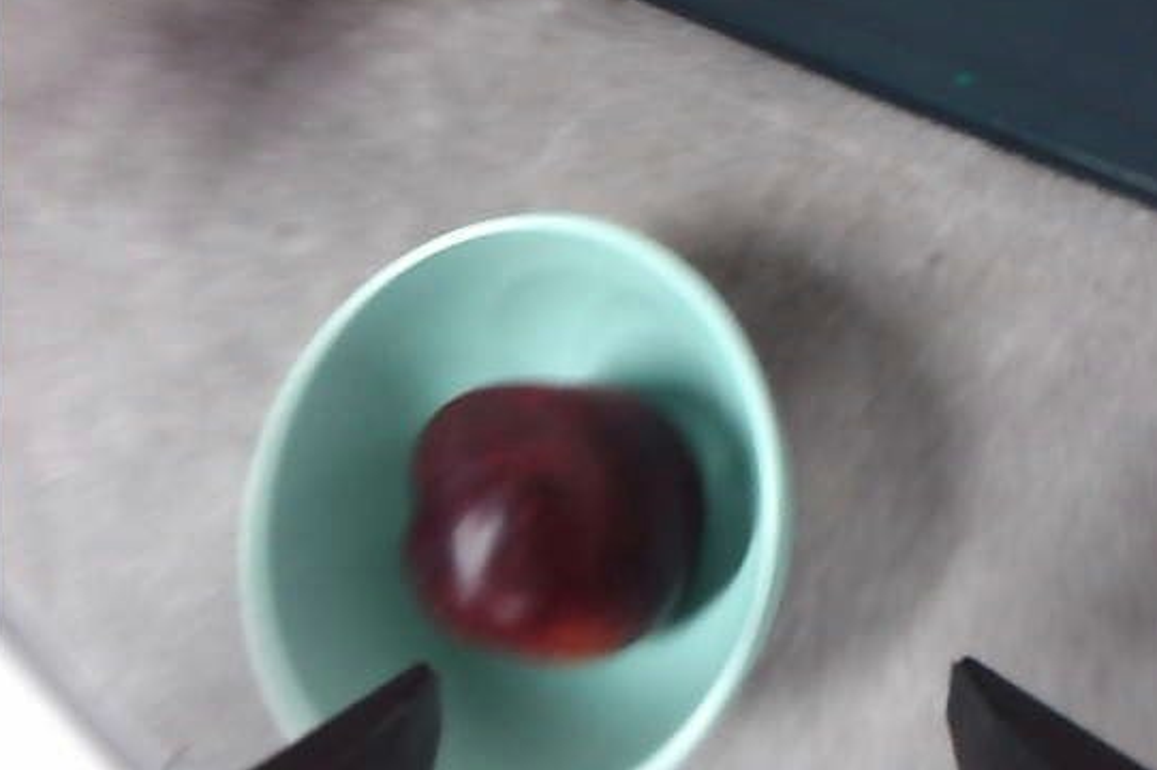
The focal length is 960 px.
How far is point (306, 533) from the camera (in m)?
0.212
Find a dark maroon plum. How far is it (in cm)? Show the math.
Pixel: (557, 518)
Edge pixels: (415, 504), (698, 536)
Size in the image = sqrt((698 - 415)^2 + (536 - 504)^2) = 285 px
Physical size: about 5.9 cm
Depth = focal length * physical size / size in the image = 960 * 5.9 / 285 = 19.9 cm
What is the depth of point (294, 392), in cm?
20.8
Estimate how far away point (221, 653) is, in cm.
28.0
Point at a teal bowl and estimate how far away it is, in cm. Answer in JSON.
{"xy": [529, 298], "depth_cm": 21.7}
